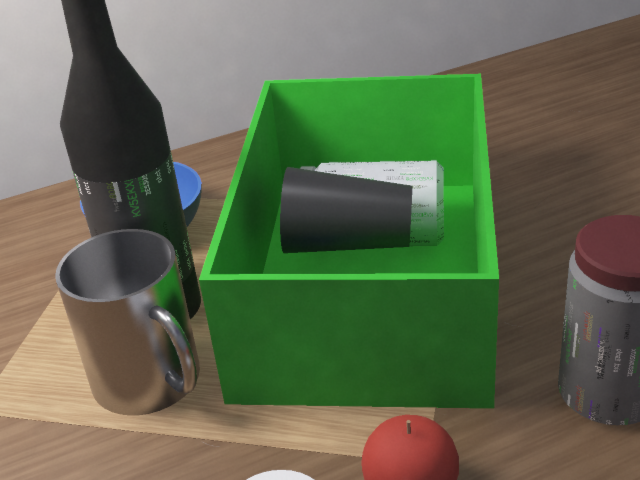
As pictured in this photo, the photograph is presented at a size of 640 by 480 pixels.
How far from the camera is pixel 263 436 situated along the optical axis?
2.177 ft

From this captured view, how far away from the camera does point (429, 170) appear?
78.9 cm

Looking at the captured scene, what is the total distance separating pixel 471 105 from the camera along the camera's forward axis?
85.0 cm

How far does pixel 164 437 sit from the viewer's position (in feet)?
2.202

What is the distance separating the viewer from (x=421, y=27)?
1296 mm

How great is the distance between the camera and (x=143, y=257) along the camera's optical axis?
2.318 ft

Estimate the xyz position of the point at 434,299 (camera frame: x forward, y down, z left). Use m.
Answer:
(0.612, 0.040, -0.076)

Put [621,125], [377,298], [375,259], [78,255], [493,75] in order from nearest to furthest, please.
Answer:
[377,298], [78,255], [375,259], [621,125], [493,75]

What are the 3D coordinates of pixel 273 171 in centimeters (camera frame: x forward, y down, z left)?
(87.1, -6.5, 4.4)

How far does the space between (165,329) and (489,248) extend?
0.228 m

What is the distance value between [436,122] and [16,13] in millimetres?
517

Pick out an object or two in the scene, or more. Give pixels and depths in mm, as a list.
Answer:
- cup (342, 212): 724 mm

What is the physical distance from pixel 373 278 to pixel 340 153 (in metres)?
0.308

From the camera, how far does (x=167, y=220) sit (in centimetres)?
71.6

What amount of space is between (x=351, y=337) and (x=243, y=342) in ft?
0.254

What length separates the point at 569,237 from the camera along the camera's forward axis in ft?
2.709

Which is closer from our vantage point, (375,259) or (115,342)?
(115,342)
